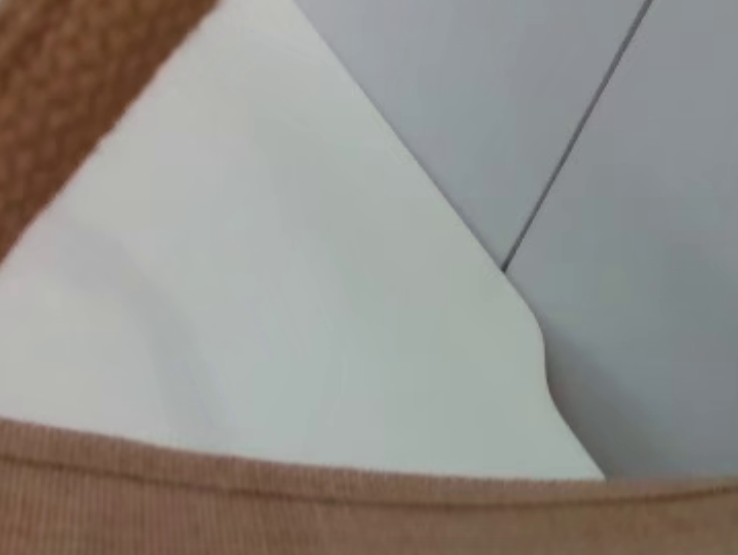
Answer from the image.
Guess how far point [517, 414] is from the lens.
It's roughly 459 millimeters from the lens.

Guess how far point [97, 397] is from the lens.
It's roughly 384 millimeters from the lens.

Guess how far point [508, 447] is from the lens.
It's roughly 442 millimeters from the lens.

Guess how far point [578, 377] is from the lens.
It's roughly 498 millimeters from the lens.

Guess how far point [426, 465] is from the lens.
It's roughly 416 millimeters from the lens.

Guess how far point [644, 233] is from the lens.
It's roughly 466 millimeters from the lens.

